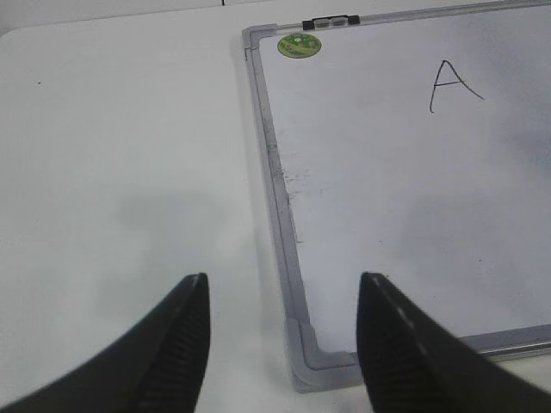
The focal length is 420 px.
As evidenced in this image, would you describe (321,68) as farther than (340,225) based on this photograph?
Yes

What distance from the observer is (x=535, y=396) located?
0.211 ft

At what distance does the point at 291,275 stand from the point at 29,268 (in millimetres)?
218

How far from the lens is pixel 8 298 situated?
33.9 centimetres

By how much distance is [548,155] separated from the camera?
15.82 inches

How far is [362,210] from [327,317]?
0.103m

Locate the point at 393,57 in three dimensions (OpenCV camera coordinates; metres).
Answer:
(0.141, -0.162, 0.510)

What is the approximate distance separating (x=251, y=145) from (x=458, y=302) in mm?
236

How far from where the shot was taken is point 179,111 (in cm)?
47.1

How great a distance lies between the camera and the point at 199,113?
46.7 centimetres

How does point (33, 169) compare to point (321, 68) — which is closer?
point (33, 169)

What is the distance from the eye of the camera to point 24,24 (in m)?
0.603

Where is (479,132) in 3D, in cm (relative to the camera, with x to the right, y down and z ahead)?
(20.3, -6.0, 42.5)

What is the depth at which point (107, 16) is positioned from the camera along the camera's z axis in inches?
23.90

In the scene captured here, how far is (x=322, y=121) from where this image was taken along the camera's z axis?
0.446m

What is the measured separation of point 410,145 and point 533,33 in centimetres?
26.2

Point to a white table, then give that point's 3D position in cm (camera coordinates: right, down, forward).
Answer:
(121, 172), at (-15.1, -2.0, 41.8)

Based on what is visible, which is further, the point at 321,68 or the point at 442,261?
the point at 321,68
